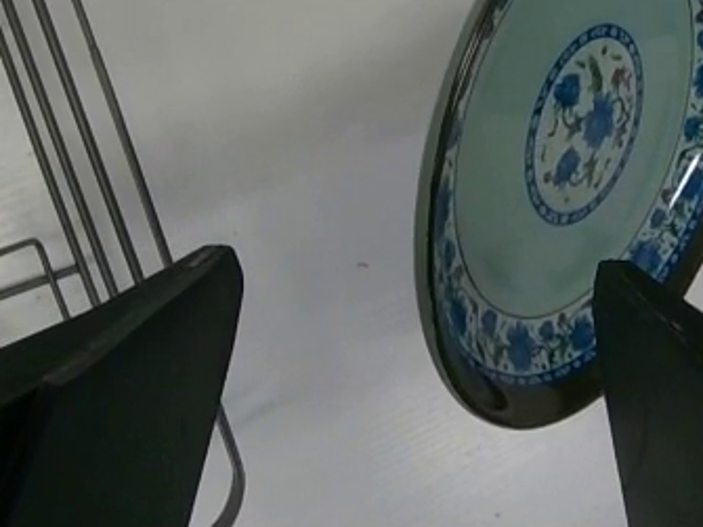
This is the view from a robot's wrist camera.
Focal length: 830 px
[request] Find the distance between point (43, 118) and the camera.
[reply] 13.0 inches.
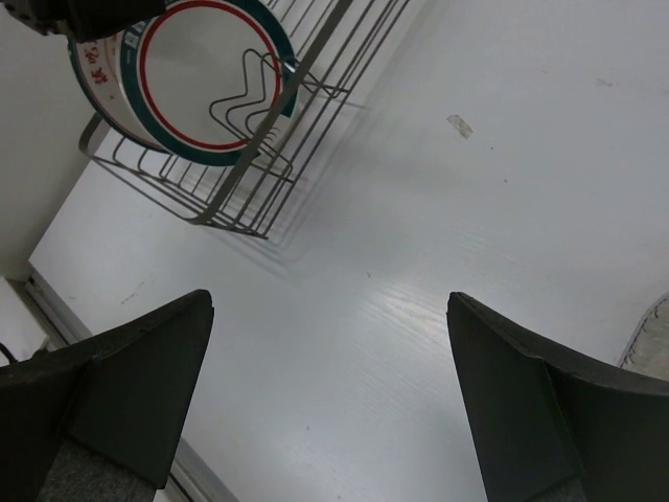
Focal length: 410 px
[request] Find the distance between point (70, 246) and the camera.
[reply] 23.2 inches.
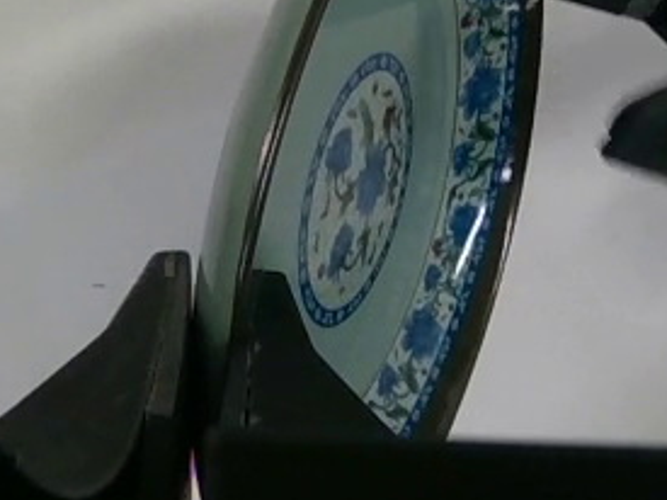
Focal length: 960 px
[request] Find the distance between point (454, 275) and the camera.
[reply] 9.3 inches.
